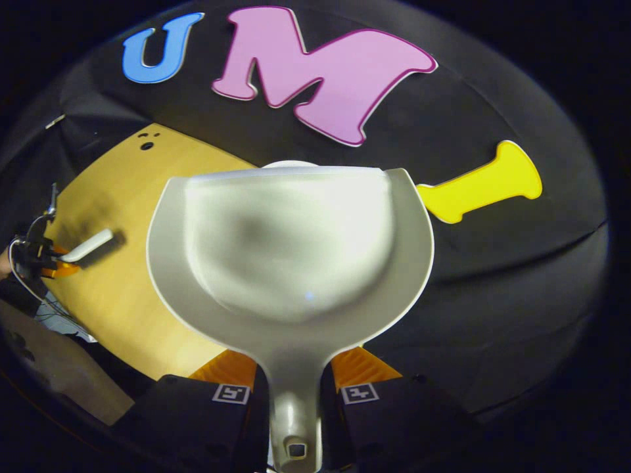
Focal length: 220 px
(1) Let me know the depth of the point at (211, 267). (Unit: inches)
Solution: About 6.1 inches
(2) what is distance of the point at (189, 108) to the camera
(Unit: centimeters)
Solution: About 41.2 centimeters
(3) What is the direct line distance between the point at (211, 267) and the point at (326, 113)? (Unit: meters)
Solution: About 0.354 meters
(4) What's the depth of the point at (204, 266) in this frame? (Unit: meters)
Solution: About 0.153 meters
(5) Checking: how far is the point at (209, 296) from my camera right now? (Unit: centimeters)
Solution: About 14.2 centimeters
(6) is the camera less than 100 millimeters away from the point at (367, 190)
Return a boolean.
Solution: False
